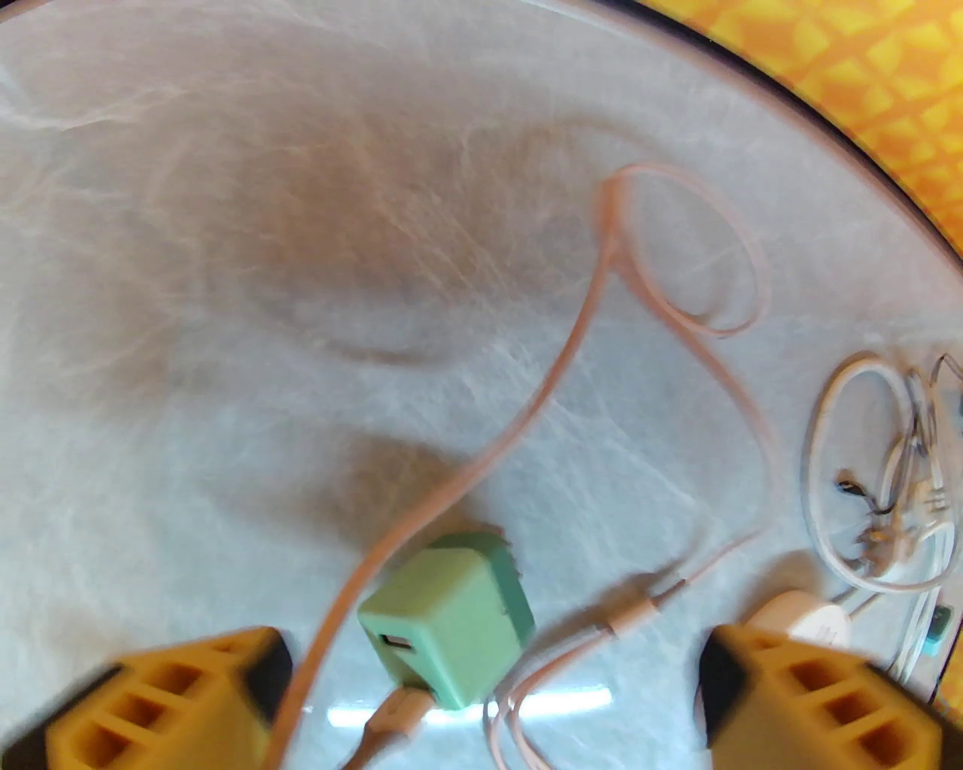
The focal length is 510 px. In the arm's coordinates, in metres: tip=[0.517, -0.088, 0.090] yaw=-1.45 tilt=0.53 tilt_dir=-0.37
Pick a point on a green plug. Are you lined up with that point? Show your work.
Green plug: at (449, 621)
Going straight down, the gripper lands at: (396, 536)
Offset right in the image ≈ 0.008 m
Offset up in the image ≈ -0.014 m
Image right, in the arm's axes = (cos(yaw), sin(yaw)) = (cos(-1.45), sin(-1.45)) = (0.121, -0.993)
Image up, in the arm's axes = (-sin(yaw), cos(yaw)) = (0.993, 0.121)
Move = offset right × image right + offset up × image up = 0.008 × (0.121, -0.993) + (-0.014) × (0.993, 0.121) = (-0.013, -0.010) m
Goal = tip + move = (0.517, -0.088) + (-0.013, -0.010) = (0.504, -0.098) m
Length of the move = √((-0.013)² + (-0.010)²) = 0.016 m
Lined up (within 0.02 m)? 0.016 < 0.02, so yes
